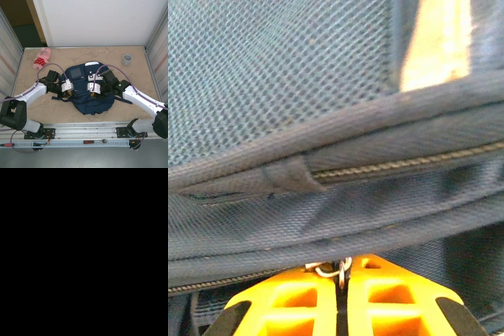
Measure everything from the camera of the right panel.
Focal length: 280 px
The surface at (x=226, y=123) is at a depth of 6.7 cm.
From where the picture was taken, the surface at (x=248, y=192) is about 6.9 cm away.
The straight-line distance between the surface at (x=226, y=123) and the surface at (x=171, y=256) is 4.3 cm.
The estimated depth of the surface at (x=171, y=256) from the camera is 7.9 cm.
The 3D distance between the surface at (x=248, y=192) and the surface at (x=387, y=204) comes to 3.5 cm.
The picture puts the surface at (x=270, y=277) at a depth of 7.8 cm.
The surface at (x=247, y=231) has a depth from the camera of 7.6 cm.
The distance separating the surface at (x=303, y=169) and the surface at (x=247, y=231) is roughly 2.9 cm.
